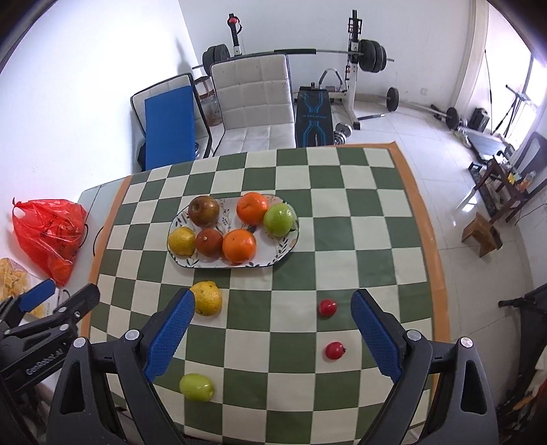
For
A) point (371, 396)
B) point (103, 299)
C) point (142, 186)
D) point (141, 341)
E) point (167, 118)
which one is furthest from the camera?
point (167, 118)

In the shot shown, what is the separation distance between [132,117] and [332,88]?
176.3 cm

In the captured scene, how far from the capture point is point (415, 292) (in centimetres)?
31.7

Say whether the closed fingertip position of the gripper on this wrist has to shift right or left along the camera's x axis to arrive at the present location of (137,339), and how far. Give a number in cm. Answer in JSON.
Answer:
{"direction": "left", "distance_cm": 5.7}

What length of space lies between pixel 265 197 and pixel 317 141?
1141mm

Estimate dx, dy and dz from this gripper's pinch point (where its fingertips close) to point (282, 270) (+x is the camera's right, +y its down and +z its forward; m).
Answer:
(0.019, 0.032, 0.246)

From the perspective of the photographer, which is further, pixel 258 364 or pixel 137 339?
pixel 258 364

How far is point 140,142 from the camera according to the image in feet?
3.242

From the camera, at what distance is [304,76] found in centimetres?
163.8

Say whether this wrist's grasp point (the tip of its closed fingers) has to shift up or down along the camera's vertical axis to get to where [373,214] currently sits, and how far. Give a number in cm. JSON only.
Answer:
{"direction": "up", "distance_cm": 7.4}

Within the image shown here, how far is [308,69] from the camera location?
1562mm

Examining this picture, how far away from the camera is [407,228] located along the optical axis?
1.245ft

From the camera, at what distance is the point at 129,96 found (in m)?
0.795

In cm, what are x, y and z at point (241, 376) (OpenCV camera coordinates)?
(-5.2, 24.4, 29.3)

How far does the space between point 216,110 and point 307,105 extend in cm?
89.6

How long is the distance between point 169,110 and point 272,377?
3.744 ft

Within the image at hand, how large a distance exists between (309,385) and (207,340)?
0.194 metres

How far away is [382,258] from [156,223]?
1.661 ft

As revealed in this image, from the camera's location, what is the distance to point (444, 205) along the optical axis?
1.145m

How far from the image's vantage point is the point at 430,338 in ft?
0.887

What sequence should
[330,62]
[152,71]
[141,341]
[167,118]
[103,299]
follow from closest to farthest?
[141,341]
[103,299]
[167,118]
[152,71]
[330,62]

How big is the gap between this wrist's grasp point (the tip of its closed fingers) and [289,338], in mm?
236

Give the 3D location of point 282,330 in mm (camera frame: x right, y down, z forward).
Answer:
(18, 164, 326)

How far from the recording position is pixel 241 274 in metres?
0.381

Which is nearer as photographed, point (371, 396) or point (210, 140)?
point (371, 396)

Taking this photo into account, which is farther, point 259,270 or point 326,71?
point 326,71

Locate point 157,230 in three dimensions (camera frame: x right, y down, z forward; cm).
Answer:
(-27.4, -0.5, 45.3)
